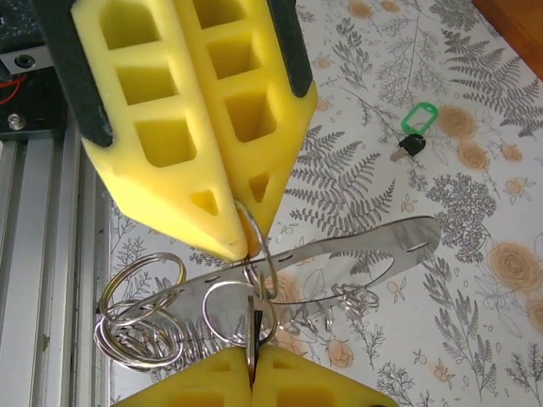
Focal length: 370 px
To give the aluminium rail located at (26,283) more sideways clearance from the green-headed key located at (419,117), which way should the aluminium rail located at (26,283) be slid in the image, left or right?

left

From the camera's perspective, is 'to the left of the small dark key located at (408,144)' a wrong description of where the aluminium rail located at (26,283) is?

no

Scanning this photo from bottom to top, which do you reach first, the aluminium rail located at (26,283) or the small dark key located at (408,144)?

the aluminium rail

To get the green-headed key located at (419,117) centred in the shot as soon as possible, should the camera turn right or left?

right

